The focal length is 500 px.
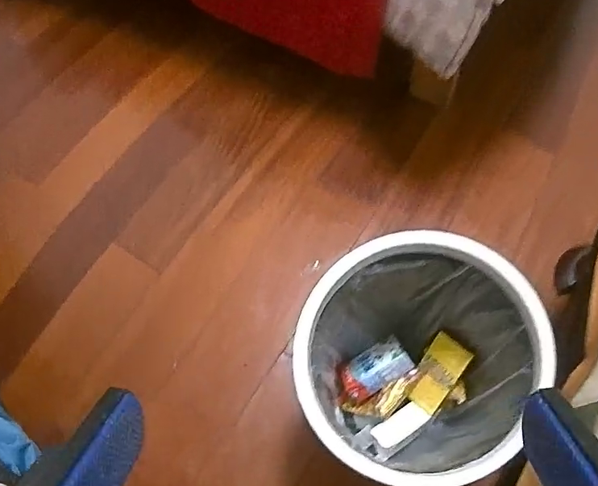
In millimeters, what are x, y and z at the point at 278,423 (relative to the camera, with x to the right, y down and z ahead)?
(-32, 258, 675)

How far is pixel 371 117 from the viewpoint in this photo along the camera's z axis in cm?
93.8

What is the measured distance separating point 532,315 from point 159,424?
538 mm

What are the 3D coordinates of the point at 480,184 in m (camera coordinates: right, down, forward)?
(0.326, -0.107, 0.846)

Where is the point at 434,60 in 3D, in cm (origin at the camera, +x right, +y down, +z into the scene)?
(21.4, -29.5, 73.5)

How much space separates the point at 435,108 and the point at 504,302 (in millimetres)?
572

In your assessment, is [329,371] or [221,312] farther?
[221,312]

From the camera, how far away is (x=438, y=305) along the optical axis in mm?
559

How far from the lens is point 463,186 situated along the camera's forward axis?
0.847m

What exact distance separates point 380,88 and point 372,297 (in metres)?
0.581

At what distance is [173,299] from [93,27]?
85.8 cm

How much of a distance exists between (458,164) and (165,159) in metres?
0.552

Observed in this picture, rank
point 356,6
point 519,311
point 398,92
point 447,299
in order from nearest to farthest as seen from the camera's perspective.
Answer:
point 519,311, point 447,299, point 356,6, point 398,92

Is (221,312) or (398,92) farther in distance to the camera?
(398,92)

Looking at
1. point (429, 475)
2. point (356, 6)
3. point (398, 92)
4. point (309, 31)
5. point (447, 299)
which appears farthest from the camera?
point (398, 92)

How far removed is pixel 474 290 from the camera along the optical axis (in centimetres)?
50.9

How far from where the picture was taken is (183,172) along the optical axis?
0.903m

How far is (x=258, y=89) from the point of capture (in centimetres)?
99.6

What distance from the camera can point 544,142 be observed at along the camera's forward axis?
0.888 m

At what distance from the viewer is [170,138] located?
0.947 metres

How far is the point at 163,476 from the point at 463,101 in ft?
2.896

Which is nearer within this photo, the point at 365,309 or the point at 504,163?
the point at 365,309

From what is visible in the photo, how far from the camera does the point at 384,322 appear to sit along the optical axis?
60.0cm
